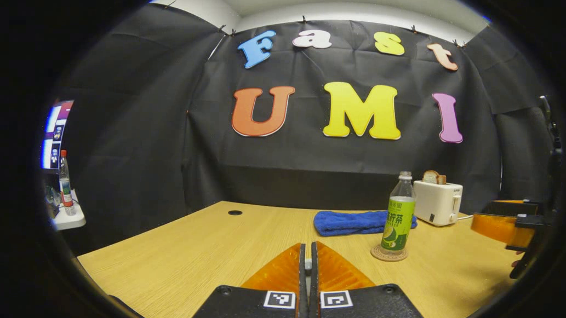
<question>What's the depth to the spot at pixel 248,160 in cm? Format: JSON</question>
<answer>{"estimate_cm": 77.5}</answer>
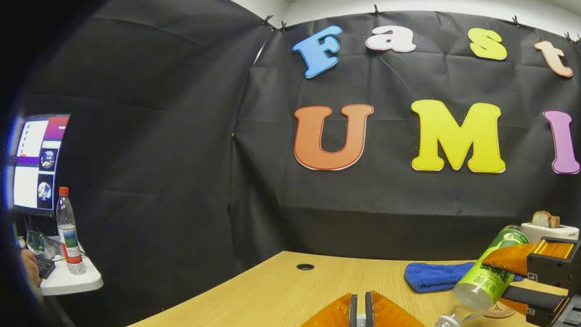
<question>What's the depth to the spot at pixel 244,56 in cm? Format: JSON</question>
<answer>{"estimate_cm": 110.7}</answer>
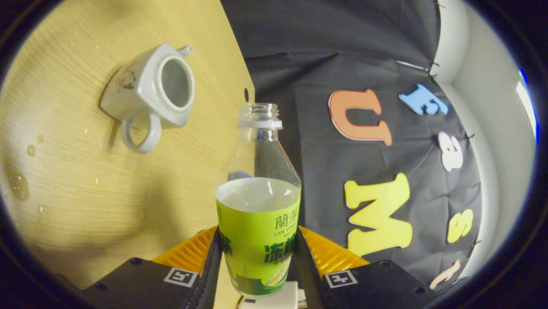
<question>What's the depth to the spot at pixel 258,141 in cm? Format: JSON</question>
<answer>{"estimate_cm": 11.6}</answer>
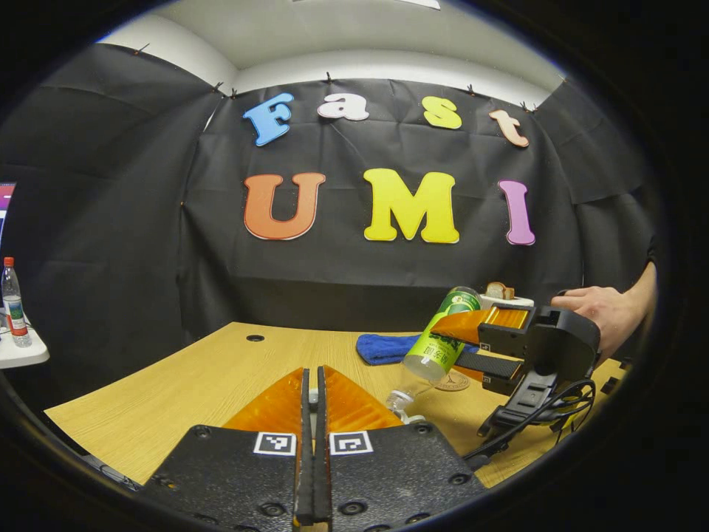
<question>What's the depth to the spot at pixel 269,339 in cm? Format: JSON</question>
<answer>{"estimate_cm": 61.5}</answer>
